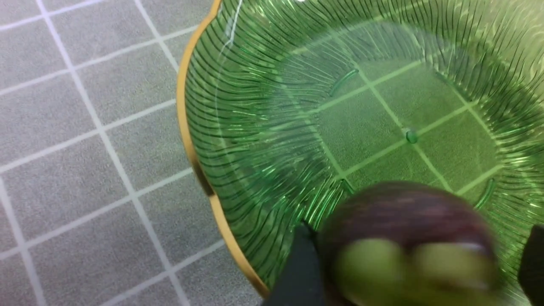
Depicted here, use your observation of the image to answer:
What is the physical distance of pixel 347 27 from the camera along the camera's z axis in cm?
24.1

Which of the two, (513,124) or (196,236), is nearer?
(196,236)

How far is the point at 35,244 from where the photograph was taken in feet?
0.526

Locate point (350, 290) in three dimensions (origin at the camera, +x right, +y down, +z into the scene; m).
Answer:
(0.020, 0.034, 0.098)

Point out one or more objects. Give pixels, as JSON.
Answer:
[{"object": "blurred mangosteen", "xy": [404, 212]}]

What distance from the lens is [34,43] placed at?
19.8 cm

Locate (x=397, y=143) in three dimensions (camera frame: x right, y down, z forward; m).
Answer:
(0.071, -0.008, 0.221)

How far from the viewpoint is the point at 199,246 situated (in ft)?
0.569

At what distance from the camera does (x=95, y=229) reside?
0.168 m

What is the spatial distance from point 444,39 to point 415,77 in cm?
3.0

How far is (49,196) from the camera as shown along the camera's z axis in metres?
0.169

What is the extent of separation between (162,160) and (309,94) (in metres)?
0.091

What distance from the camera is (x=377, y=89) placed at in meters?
0.234

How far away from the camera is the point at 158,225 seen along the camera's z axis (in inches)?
6.84

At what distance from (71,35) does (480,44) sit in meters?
0.236

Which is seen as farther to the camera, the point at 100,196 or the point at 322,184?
the point at 322,184

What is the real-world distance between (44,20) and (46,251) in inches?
4.88
